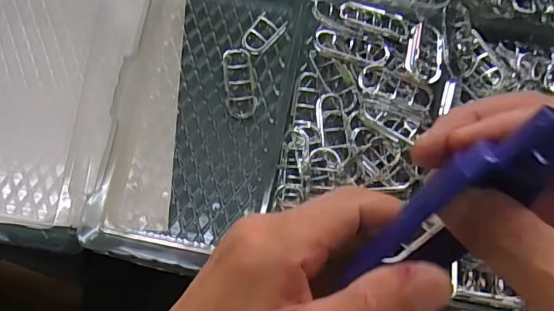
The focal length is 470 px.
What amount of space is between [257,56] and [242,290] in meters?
0.219

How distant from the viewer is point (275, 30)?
0.360m

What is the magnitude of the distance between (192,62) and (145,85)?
4.0 cm

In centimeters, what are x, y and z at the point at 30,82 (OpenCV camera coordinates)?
(-18.6, -5.6, 34.2)

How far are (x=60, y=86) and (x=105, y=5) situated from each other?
0.225 ft

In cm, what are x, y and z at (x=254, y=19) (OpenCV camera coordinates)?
(-1.8, -10.4, 36.5)

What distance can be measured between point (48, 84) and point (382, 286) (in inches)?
11.40

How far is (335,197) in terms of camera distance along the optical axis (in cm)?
20.0

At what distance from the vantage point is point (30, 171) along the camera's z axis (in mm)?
332

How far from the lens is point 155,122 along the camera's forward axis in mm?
340

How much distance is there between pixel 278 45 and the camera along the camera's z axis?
1.181 feet

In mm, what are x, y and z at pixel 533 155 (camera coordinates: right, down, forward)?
(85, 0, 163)

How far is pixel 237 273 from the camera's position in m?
0.183

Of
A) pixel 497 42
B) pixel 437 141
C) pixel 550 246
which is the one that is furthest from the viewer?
pixel 497 42

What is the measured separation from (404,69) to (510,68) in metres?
0.075

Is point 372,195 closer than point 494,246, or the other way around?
point 494,246

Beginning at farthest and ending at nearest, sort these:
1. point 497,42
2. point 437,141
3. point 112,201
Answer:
point 497,42, point 112,201, point 437,141

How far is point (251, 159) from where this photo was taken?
0.340 metres

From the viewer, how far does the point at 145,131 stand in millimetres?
337

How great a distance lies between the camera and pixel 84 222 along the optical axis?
29.9 centimetres

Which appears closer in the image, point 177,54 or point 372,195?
point 372,195

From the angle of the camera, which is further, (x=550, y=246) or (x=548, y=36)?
(x=548, y=36)

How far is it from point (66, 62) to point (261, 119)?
0.507ft
